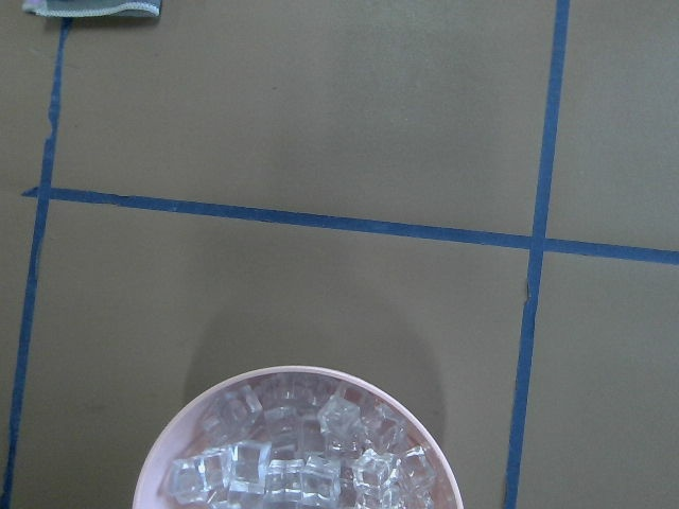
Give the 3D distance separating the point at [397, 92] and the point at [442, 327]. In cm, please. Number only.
18.8
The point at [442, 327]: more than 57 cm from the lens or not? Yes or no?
No.
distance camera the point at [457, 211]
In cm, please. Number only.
38.4
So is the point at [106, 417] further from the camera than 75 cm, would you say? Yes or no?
No.
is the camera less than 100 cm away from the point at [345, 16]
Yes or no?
Yes.
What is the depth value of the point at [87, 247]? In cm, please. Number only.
40.6
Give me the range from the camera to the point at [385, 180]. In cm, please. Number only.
38.9
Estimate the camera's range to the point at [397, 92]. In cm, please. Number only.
38.9
